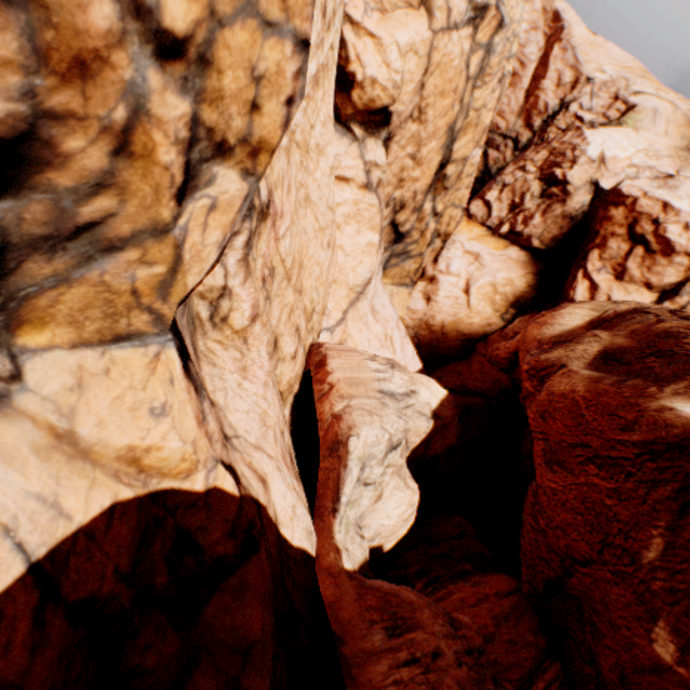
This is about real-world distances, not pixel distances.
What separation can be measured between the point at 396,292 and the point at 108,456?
2809 cm

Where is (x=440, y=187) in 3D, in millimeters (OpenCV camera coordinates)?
(5956, -10025, 30133)

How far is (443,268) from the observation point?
114 feet

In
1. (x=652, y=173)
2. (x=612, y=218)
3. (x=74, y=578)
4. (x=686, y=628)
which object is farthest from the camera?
(x=652, y=173)

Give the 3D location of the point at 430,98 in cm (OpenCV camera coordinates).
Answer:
(424, -1251, 2396)

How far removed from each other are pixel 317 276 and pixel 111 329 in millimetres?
11678

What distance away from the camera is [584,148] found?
3431 centimetres

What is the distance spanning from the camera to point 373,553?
17380mm

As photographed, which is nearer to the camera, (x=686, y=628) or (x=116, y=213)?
(x=116, y=213)

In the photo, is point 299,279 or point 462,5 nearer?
point 299,279

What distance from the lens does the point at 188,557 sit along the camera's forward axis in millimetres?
8981

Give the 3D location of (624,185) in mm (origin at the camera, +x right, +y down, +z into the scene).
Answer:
(17739, -10226, 31050)

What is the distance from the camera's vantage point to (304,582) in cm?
1209

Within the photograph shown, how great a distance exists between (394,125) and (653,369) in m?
15.4

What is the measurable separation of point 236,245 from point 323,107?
8.45 meters

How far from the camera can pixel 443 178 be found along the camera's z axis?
29.7m

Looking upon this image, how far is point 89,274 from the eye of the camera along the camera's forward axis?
279 inches

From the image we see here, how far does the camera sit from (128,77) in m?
5.38

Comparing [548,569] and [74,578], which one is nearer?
[74,578]

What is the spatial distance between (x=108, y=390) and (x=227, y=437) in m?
4.10

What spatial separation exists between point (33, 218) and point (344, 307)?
16462 mm

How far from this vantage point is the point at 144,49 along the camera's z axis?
5.32 metres

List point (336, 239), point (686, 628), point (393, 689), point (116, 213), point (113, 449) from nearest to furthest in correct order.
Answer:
point (116, 213), point (113, 449), point (393, 689), point (686, 628), point (336, 239)
